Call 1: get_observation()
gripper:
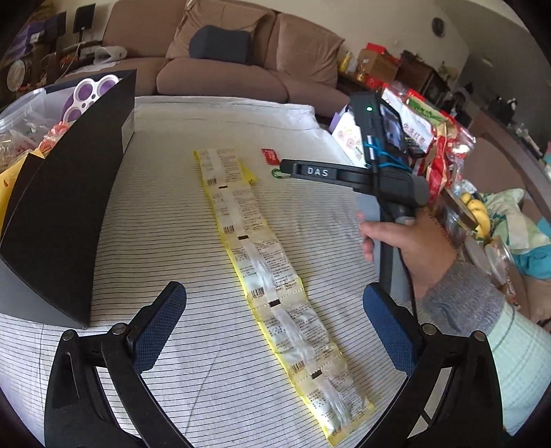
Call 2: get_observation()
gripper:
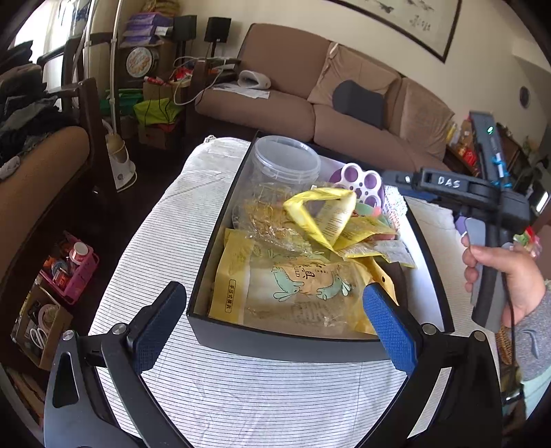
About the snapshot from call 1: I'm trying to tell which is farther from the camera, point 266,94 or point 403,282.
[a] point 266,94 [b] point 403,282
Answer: [a] point 266,94
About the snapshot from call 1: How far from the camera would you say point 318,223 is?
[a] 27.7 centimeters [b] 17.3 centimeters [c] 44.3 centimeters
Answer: [a] 27.7 centimeters
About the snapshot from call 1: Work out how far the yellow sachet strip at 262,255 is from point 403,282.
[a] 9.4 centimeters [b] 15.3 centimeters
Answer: [b] 15.3 centimeters
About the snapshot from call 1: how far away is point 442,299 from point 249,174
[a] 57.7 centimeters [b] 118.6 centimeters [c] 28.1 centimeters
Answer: [c] 28.1 centimeters
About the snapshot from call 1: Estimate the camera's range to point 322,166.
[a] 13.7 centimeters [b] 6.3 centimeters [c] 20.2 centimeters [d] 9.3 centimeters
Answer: [c] 20.2 centimeters
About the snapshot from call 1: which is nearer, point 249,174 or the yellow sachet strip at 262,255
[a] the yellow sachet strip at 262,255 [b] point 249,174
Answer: [a] the yellow sachet strip at 262,255
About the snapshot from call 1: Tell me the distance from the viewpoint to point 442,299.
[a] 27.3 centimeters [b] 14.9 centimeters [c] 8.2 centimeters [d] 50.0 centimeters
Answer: [b] 14.9 centimeters
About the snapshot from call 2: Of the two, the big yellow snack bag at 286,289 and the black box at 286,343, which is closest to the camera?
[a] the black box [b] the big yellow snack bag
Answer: [a] the black box
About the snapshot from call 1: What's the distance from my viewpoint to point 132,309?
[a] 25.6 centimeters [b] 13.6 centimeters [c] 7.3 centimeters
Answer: [b] 13.6 centimeters
